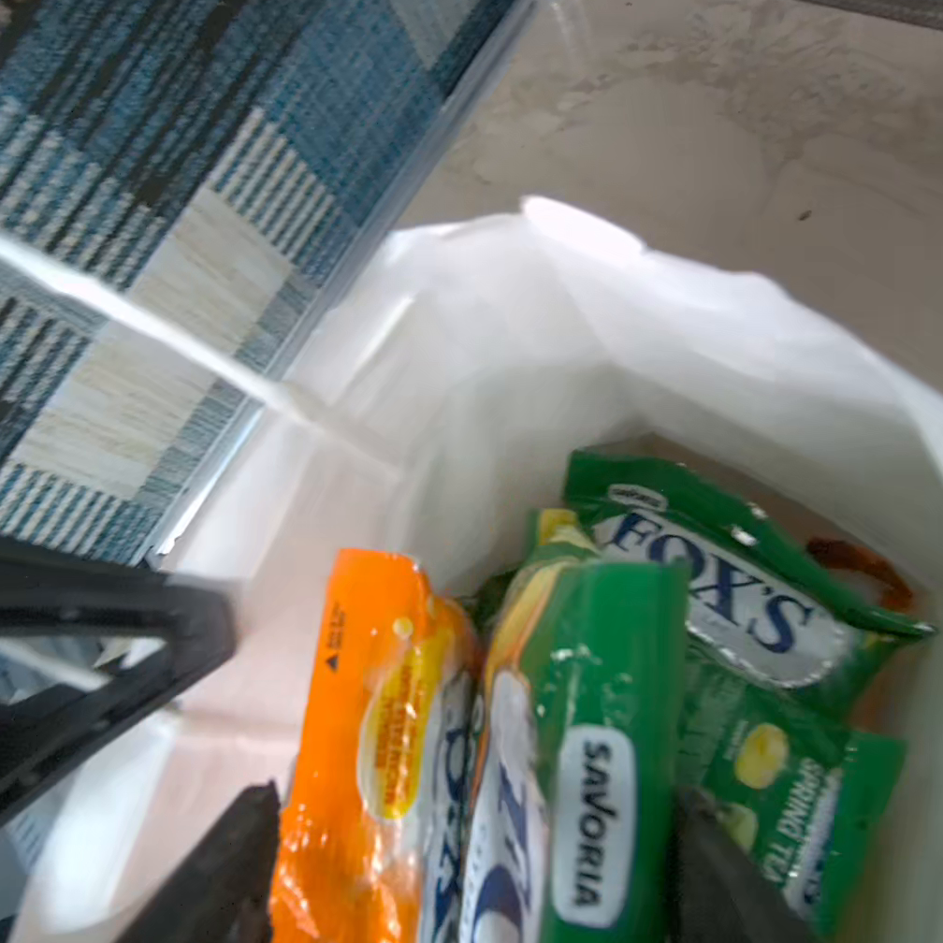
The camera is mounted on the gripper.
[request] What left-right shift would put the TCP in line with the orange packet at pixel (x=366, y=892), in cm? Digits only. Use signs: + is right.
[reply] -1.4
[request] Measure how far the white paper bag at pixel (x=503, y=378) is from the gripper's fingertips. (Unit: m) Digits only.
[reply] 0.122
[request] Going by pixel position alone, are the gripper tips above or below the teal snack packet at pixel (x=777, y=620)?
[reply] below
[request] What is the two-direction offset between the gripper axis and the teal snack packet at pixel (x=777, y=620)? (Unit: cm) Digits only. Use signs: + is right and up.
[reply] (10.1, -4.5)
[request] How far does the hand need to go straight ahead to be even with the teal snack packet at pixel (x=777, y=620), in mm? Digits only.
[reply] 103
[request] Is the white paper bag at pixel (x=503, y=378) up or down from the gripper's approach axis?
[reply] up
